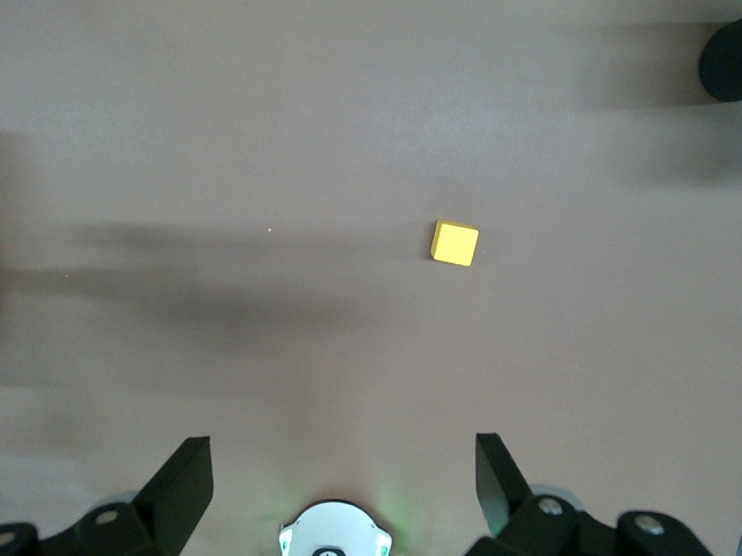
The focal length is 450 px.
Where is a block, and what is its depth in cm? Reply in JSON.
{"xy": [455, 240], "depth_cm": 58.8}
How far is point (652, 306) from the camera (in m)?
0.652
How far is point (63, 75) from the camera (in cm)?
59.8
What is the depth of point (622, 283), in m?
0.645
